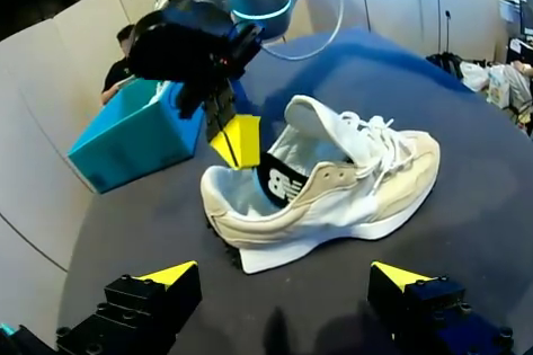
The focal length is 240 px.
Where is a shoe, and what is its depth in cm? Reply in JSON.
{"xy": [339, 176], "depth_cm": 19.9}
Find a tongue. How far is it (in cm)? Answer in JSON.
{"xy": [309, 116], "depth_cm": 20.9}
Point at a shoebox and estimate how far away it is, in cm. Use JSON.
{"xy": [136, 136], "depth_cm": 39.5}
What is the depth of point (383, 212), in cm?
22.9
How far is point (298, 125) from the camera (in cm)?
23.1
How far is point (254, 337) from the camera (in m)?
0.206
